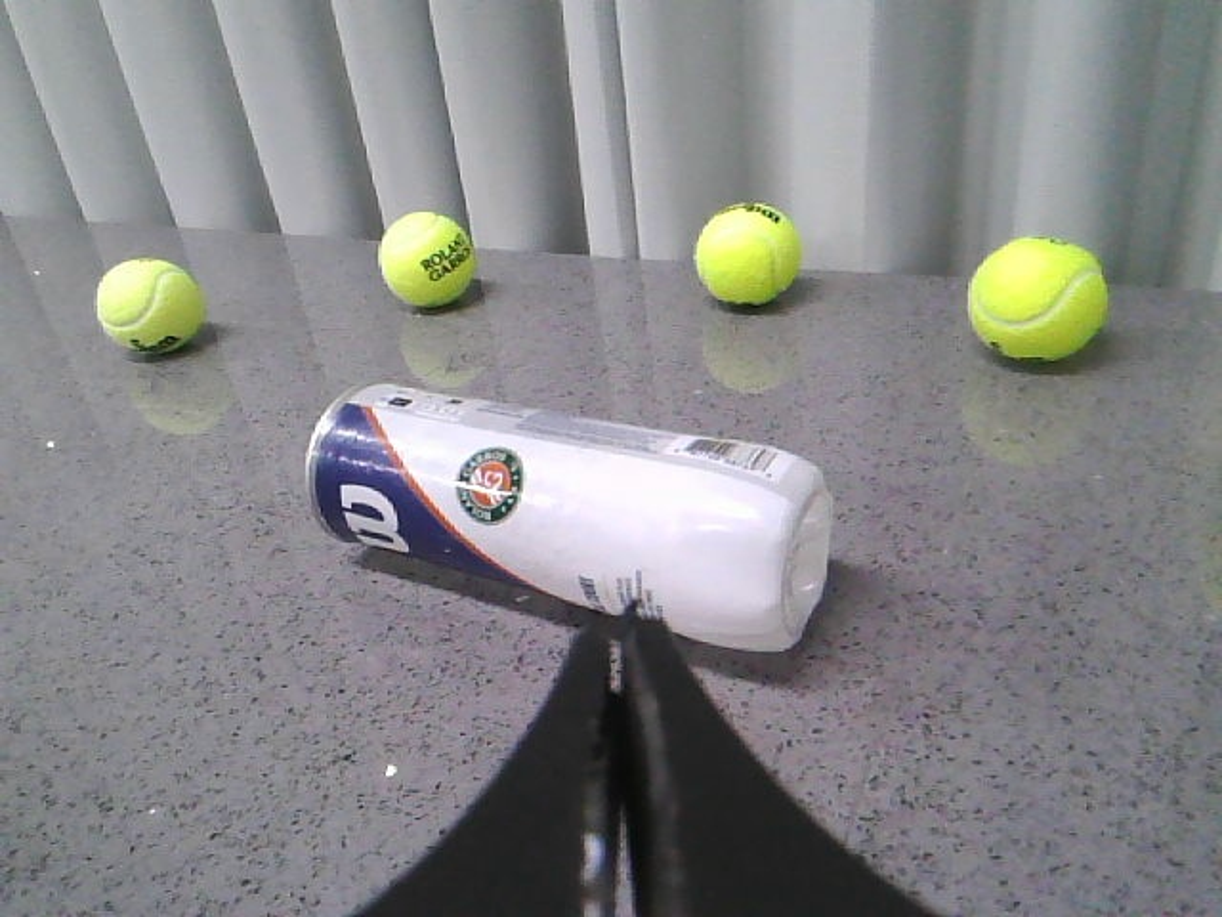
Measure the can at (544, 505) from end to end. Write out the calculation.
Real size ≈ 21.2 cm
Edges: (308, 458), (827, 562)
Size in the image = √((827 - 308)² + (562 - 458)²) = 529 px
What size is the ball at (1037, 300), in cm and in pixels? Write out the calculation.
Real size ≈ 6.4 cm
Edges: (1037, 237), (1037, 360)
Size in the image = 360 - 237 = 123 px
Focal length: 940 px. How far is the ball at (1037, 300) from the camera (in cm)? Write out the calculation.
Depth = focal length · real size / size in the image = 940 · 6.4 / 123 = 48.9 cm
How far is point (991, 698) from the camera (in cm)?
32.0
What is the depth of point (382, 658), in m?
0.370
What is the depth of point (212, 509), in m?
0.480
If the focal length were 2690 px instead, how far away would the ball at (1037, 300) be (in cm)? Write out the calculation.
Depth = focal length · real size / size in the image = 2690 · 6.4 / 123 = 140.0 cm
